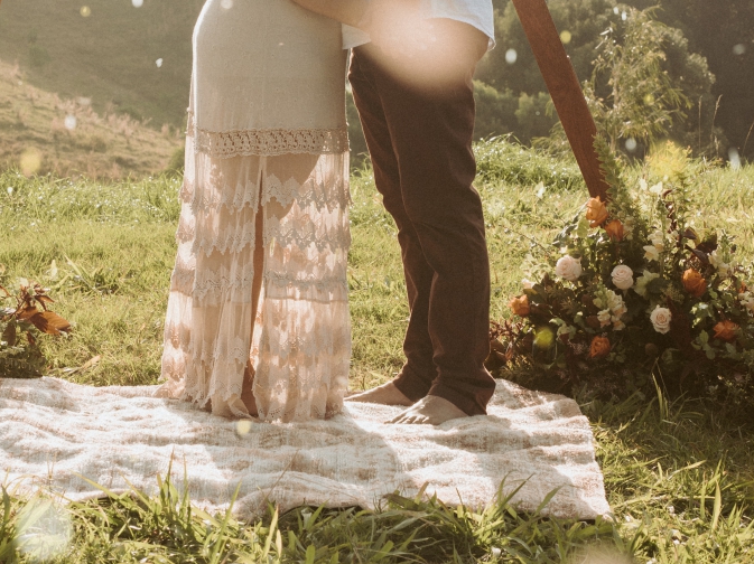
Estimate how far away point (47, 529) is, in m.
2.992
